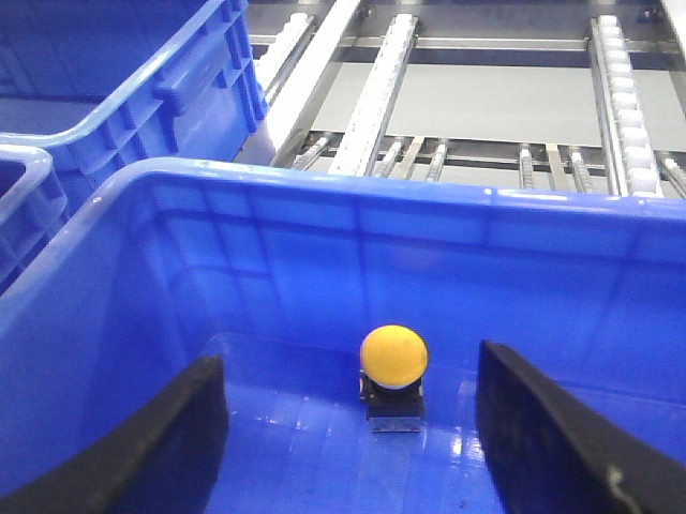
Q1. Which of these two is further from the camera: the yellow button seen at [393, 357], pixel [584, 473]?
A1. the yellow button seen at [393, 357]

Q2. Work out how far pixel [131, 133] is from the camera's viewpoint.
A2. about 383mm

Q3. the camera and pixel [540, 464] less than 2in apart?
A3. no

